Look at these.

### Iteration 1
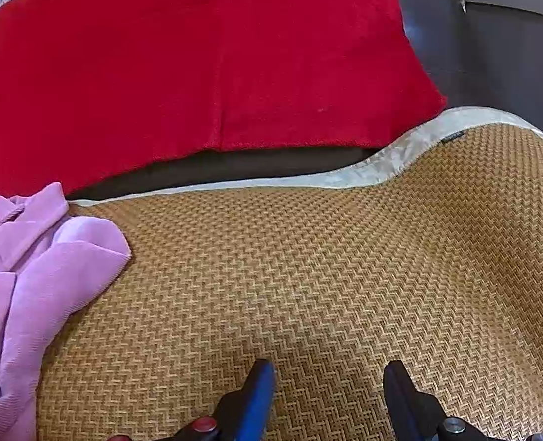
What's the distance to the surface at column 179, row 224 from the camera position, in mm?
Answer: 284

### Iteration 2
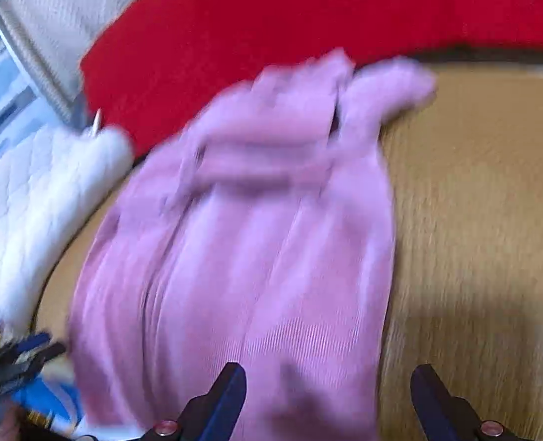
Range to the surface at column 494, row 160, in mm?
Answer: 172
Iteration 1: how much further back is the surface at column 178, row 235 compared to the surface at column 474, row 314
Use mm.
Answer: 71
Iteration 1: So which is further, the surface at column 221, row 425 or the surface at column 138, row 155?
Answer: surface at column 138, row 155

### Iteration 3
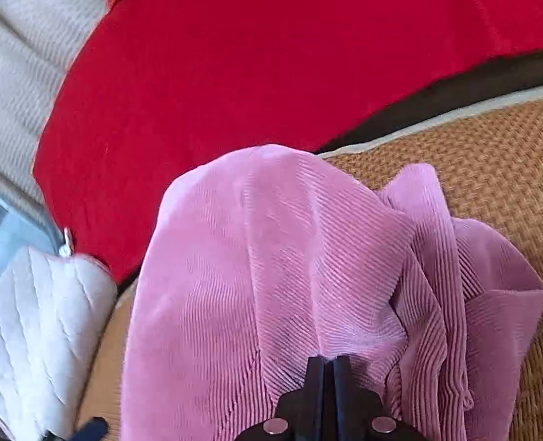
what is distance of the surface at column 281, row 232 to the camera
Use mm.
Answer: 140
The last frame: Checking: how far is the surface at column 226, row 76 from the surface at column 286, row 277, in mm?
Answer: 353
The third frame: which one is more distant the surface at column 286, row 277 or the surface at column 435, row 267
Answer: surface at column 286, row 277
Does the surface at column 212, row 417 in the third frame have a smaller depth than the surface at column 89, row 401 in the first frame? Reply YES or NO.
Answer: YES
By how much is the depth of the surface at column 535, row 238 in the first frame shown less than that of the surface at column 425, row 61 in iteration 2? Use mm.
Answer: 181
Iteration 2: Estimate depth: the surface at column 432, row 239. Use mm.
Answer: 154
